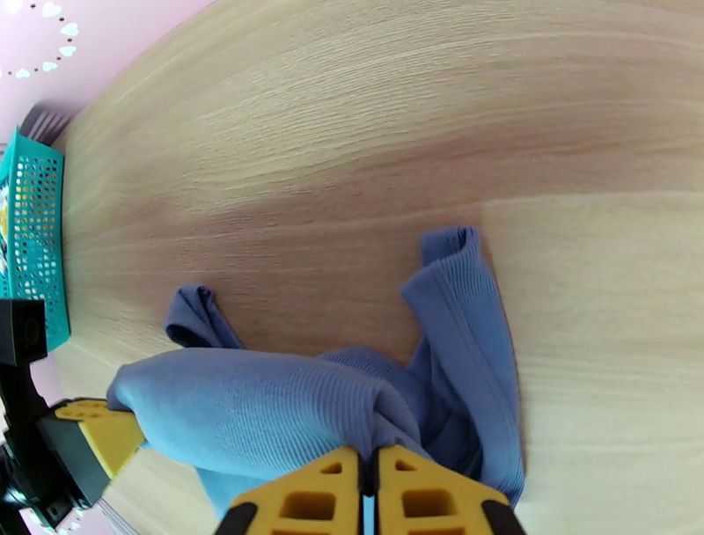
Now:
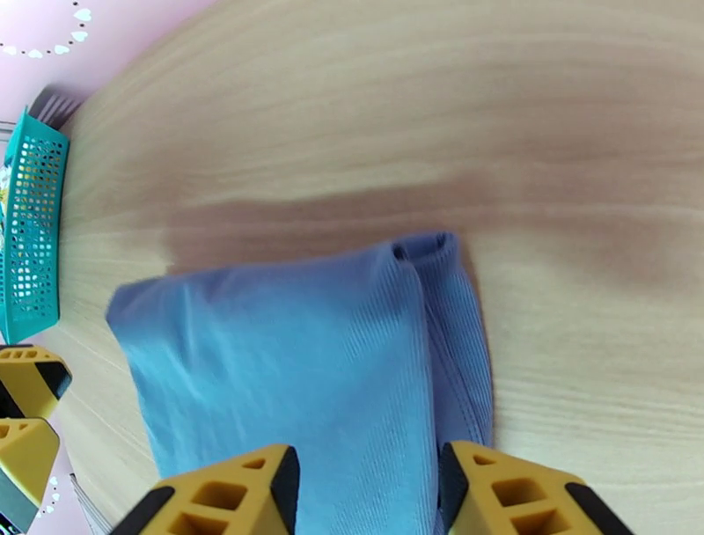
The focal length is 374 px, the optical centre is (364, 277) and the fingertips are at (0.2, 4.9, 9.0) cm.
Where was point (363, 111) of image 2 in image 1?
[378, 112]
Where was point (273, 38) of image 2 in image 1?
[275, 41]
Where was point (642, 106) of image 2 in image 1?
[640, 98]
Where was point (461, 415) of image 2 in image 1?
[490, 392]
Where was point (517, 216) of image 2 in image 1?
[531, 206]
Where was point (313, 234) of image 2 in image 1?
[337, 234]
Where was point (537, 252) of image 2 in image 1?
[551, 240]
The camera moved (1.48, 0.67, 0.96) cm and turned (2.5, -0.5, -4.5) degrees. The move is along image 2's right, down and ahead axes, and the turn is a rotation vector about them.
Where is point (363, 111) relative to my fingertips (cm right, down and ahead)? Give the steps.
Match in image 1: (378, 112)
Lens distortion: small
Without the rotation = (378, 112) rotated by (-2.5, 0.5, 4.5) degrees = (393, 133)
Disparity in x = 393 - 363 = 30 px
Pixels from centre = 393 - 364 = 29 px
Depth = (focal length * move right - pixels from centre * move ahead) / disparity = (374 * 1.48 - 29 * 0.96) / 30 = (553.52 - 27.84) / 30 = 525.68 / 30 = 17.5 cm
Right of the camera ~ -0.1 cm
Down from the camera ~ -8.4 cm
Offset = (right, down, depth) - fingertips = (-0.1, -8.4, 17.5) - (0.2, 4.9, 9.0) = (-0.3, -13.3, 8.5) cm
If I closed now, would that point be between the fingertips? no
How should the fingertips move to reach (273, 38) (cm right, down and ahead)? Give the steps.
Match in image 1: (275, 41)
Lens distortion: too large to triangulate
Depth by eye ~ 19.8 cm
Right of the camera ~ -6.0 cm
Down from the camera ~ -15.6 cm
Offset = (right, down, depth) - fingertips = (-6.0, -15.6, 19.8) - (0.2, 4.9, 9.0) = (-6.2, -20.5, 10.8) cm
If I closed now, would that point be between the fingertips? no
